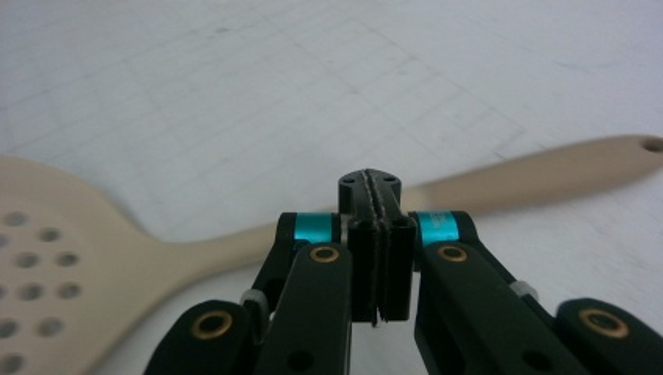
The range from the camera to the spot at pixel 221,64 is 21 cm.
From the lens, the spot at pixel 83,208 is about 16 cm away.
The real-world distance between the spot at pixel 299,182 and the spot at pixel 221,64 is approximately 11 cm.
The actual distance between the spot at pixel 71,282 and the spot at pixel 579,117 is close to 25 cm.
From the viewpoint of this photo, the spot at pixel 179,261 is 14 cm away.
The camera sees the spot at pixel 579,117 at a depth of 17 cm.
